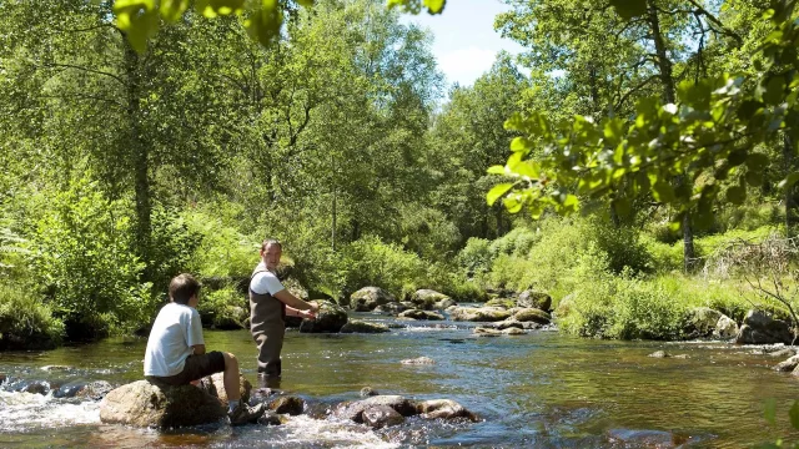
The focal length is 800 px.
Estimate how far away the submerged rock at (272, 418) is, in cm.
825.8
